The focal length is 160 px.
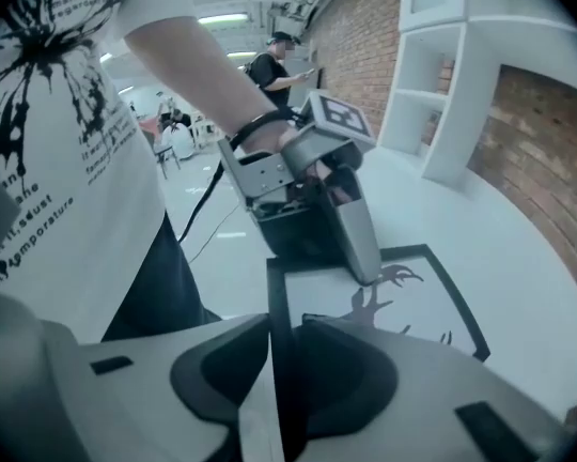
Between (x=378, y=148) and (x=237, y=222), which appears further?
(x=237, y=222)

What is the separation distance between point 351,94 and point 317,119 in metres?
1.730

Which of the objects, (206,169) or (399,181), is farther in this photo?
(206,169)

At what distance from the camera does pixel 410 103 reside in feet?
1.518

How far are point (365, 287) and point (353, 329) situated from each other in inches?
2.77

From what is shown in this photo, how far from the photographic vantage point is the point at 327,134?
0.117 m

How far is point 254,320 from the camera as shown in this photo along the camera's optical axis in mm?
92

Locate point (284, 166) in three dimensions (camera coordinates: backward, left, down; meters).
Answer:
(-0.123, 0.003, -0.051)

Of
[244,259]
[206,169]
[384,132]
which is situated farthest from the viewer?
[206,169]

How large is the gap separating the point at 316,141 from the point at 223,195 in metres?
1.793

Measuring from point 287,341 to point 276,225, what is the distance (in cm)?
10.2

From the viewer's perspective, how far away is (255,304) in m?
0.901

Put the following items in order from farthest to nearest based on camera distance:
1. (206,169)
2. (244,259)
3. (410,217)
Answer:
(206,169) > (244,259) > (410,217)

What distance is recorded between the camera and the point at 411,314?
0.130 metres

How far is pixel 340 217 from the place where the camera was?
0.124 m

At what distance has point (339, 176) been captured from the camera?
13.4 cm

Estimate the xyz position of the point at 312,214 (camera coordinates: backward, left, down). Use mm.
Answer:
(-148, -22, -15)

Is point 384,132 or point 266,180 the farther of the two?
point 384,132

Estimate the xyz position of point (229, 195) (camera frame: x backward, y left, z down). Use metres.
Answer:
(-1.708, 0.658, -0.400)

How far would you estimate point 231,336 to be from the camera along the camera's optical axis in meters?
0.069

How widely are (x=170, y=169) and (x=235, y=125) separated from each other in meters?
3.022

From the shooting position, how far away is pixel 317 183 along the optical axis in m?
0.129

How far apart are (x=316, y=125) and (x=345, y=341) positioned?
14.2cm
